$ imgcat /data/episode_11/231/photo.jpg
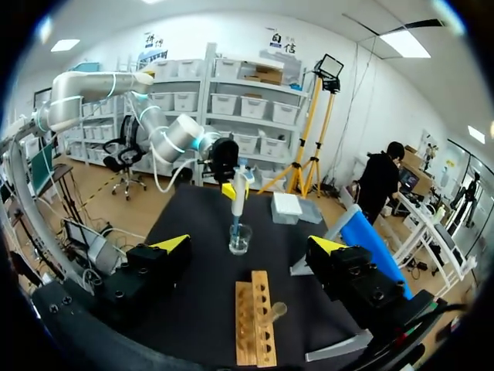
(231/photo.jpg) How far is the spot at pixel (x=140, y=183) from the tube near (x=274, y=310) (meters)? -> about 2.18m
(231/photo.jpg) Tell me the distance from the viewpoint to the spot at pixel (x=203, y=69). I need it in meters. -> about 1.41m
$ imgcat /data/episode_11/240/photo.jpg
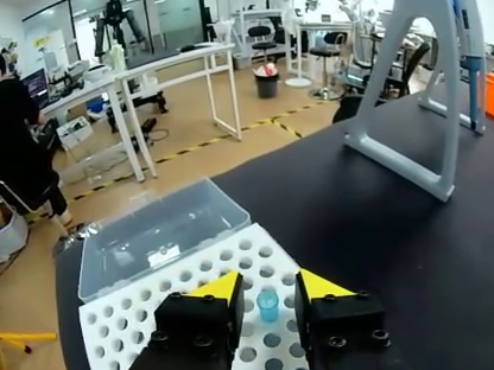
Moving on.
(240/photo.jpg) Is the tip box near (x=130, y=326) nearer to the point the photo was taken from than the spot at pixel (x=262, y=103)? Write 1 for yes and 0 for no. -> 1
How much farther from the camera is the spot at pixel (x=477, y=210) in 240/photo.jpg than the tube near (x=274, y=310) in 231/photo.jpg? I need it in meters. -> 0.03m
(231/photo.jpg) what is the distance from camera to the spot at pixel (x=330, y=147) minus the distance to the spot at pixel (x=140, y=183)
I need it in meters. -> about 0.53m
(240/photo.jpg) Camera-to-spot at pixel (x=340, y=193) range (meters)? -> about 0.26m
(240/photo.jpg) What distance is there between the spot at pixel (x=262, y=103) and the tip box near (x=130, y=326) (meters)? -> about 2.57m
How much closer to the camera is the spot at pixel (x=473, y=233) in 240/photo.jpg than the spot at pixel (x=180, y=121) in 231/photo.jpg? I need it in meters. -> 0.27m
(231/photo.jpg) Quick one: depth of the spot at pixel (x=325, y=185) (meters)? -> about 2.55m
